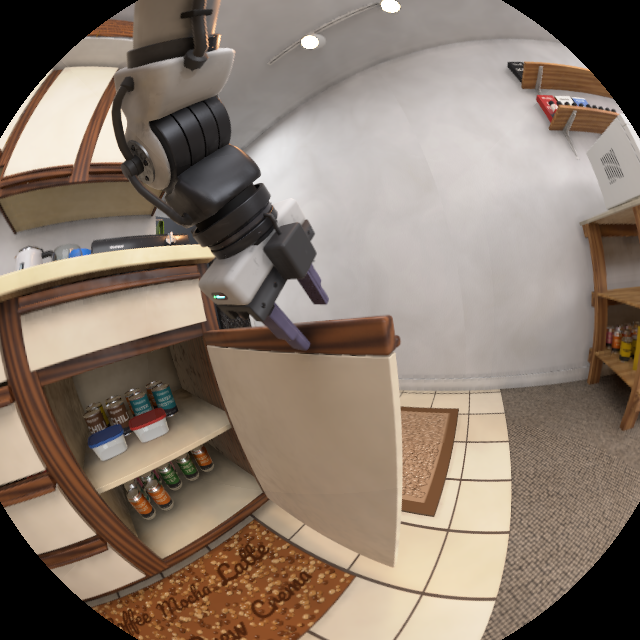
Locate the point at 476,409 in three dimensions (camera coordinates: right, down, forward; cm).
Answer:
(82.0, 46.9, 89.3)

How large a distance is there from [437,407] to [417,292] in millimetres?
668

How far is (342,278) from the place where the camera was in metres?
1.469

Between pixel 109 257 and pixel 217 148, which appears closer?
pixel 217 148

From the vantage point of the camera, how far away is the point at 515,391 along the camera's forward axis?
2.863 ft

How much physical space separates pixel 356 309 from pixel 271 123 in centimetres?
190.9

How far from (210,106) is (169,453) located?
2.157ft

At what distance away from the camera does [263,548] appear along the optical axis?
413mm

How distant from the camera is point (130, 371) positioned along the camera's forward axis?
0.729m

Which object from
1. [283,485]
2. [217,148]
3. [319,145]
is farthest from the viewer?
[319,145]

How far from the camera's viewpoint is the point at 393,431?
200 millimetres

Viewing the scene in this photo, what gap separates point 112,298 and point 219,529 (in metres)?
0.706

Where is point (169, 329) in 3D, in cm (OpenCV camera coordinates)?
(-34.4, 2.2, 42.6)

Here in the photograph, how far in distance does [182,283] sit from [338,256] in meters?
1.143

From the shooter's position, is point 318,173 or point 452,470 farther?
point 318,173

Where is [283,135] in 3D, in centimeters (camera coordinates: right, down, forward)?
(-32.2, -162.5, 146.0)

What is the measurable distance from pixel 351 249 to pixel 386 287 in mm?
338

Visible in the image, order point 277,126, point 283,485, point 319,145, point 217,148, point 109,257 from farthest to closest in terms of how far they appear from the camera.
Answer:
point 277,126 → point 319,145 → point 283,485 → point 109,257 → point 217,148

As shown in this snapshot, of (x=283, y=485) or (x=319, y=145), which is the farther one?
(x=319, y=145)

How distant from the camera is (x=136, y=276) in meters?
0.360

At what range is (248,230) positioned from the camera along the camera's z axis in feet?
0.467

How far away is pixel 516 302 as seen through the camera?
85.8cm

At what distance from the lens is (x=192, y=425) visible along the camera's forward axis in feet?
1.815
